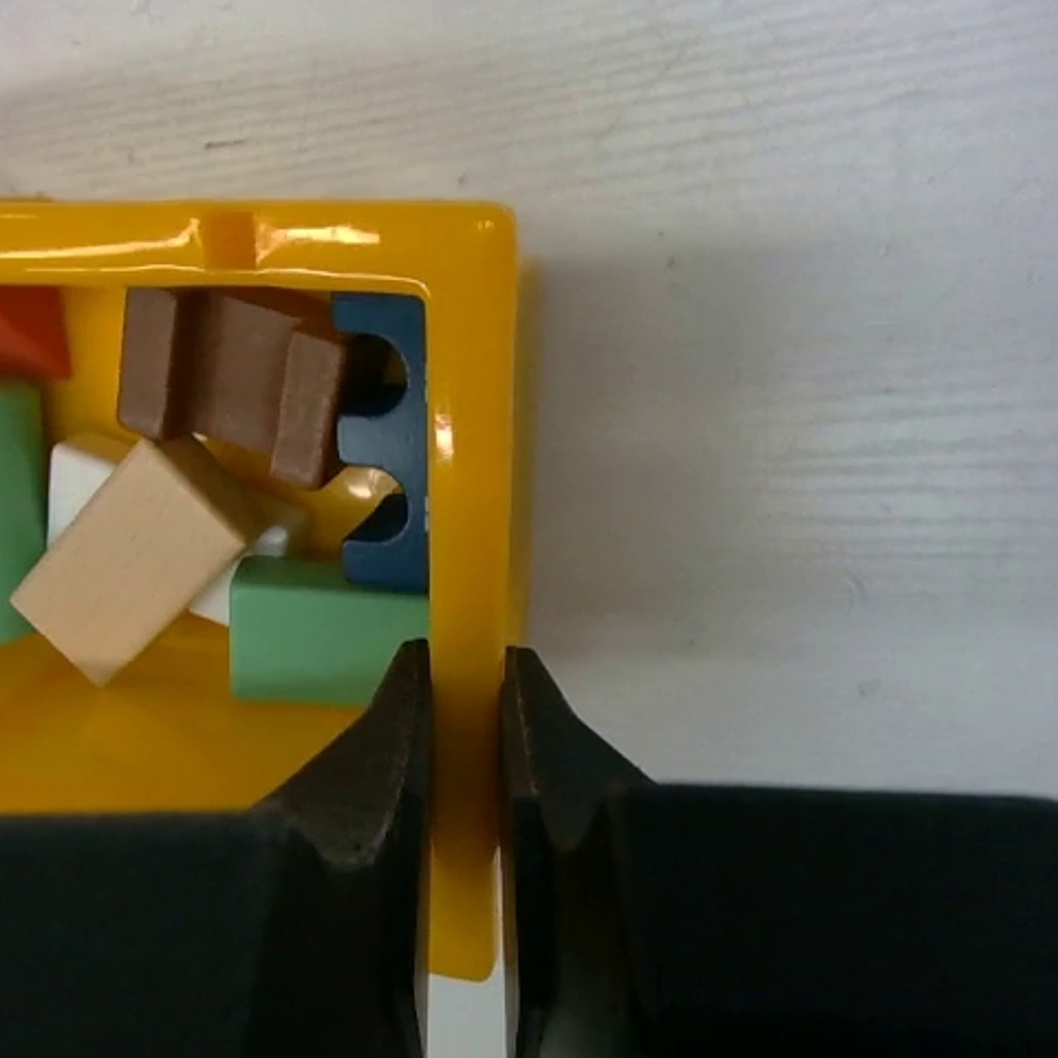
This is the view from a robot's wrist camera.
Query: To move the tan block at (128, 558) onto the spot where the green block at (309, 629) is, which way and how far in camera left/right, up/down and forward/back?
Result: right: 4.0 cm, down: 1.5 cm, back: 0.2 cm
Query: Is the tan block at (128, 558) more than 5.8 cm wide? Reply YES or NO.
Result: NO
